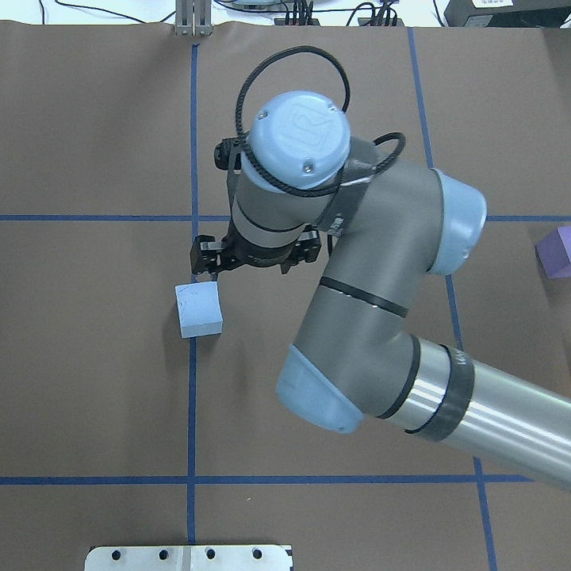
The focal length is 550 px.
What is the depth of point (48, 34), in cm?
103.2
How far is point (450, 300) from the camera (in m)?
0.855
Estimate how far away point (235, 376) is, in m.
0.808
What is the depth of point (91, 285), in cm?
85.9
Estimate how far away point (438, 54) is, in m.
1.024
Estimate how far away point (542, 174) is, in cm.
93.5
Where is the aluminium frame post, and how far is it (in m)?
(193, 18), 0.989 m
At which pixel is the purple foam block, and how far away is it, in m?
(569, 251), 0.822 m
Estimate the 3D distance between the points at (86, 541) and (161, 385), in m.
0.225
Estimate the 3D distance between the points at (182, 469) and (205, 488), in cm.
4.0
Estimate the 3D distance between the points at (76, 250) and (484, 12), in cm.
94.3
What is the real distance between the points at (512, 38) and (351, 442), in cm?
81.5
